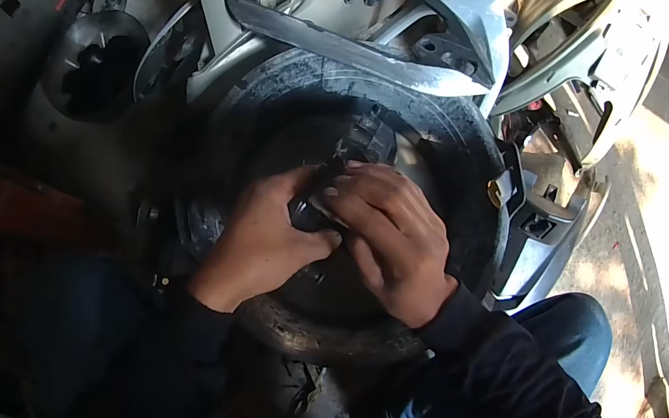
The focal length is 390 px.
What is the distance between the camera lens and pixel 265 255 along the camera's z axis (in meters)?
0.272

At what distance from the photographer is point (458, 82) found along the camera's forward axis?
0.537 metres

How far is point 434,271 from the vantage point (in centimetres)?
27.9

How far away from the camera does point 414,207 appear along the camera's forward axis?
0.895 feet

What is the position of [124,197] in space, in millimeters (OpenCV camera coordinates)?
(-406, -15, 686)

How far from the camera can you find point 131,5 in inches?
30.10

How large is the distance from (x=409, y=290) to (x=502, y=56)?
56.9cm

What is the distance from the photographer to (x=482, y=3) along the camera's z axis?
2.012 ft

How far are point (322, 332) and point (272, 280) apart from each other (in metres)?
0.311

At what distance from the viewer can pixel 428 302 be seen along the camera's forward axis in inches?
11.79

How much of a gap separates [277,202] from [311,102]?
395 mm

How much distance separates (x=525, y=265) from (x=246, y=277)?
25.05 inches

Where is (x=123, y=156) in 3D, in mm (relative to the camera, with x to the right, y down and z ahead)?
(-416, -100, 695)

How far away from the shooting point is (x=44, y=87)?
2.196 ft

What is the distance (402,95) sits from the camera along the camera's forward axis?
2.090ft

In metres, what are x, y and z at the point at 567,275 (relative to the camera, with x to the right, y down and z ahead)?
(0.580, 0.177, 0.839)
